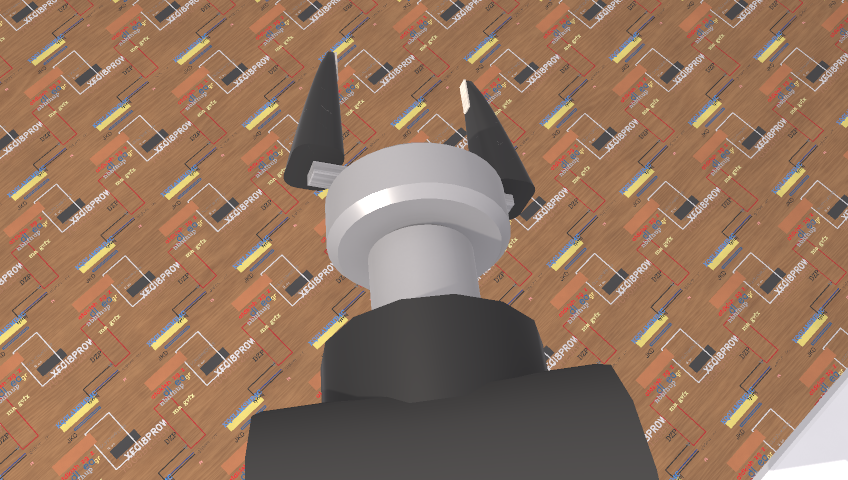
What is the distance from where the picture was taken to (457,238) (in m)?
0.36

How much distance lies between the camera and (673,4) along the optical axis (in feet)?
5.13

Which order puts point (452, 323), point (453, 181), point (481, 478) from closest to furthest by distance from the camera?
point (481, 478)
point (452, 323)
point (453, 181)

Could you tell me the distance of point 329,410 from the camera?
293 mm

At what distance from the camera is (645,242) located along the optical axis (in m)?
1.42

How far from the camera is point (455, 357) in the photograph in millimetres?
301

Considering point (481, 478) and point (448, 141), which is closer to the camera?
point (481, 478)

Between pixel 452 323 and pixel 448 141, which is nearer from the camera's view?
pixel 452 323

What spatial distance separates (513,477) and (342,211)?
0.13 meters

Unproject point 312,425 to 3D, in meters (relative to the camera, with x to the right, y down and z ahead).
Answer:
(-0.033, 0.055, 0.286)

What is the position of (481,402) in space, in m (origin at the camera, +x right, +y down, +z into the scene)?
(0.017, 0.048, 0.288)

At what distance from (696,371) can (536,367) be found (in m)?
1.11

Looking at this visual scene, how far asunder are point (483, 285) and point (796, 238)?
46.8 cm

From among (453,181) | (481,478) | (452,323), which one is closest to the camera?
(481,478)

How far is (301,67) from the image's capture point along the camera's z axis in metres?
1.52

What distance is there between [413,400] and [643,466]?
0.07 metres

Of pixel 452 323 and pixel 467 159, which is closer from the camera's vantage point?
pixel 452 323

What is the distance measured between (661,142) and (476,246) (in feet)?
3.83

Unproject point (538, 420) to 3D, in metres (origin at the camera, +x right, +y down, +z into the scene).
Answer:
(0.033, 0.051, 0.276)

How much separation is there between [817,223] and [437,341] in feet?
4.17

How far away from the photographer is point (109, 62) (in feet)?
5.00

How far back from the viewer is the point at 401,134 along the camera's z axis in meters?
1.48

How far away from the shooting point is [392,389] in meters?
0.30
